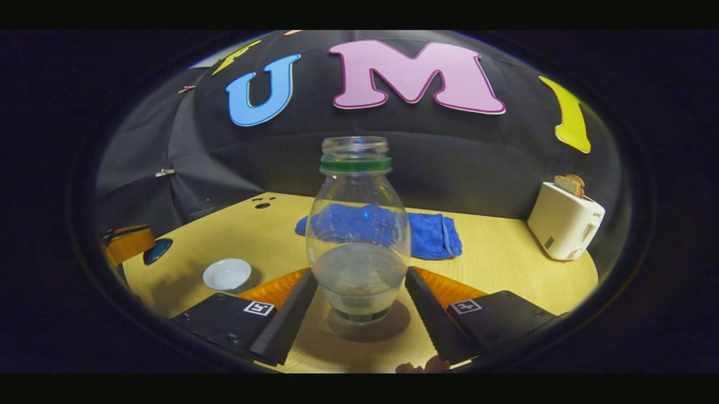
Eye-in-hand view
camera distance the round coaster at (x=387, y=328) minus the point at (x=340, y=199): 2.9 in
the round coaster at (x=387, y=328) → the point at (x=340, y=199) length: 7.4 in
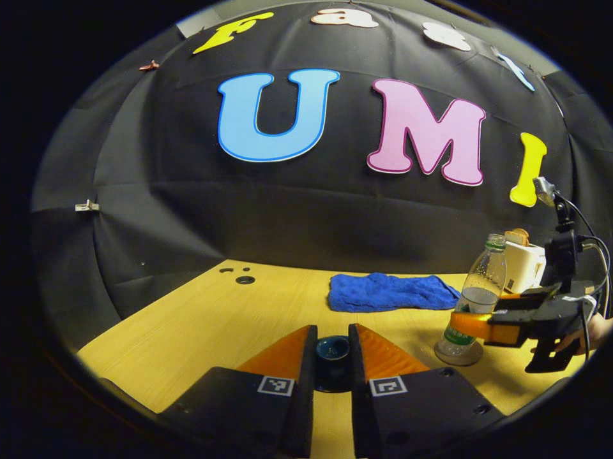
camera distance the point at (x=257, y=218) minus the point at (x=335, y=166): 3.6 in
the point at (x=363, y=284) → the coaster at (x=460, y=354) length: 12.8 in
